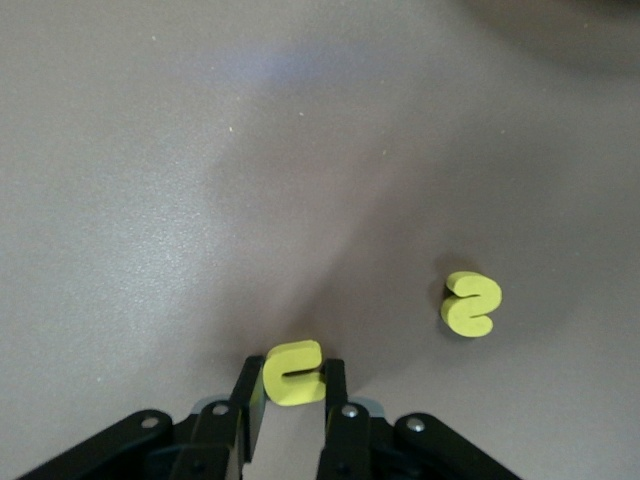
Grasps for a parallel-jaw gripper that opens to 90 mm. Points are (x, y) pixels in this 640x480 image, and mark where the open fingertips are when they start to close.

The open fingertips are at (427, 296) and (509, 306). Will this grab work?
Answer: Yes

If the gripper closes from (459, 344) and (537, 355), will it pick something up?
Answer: No

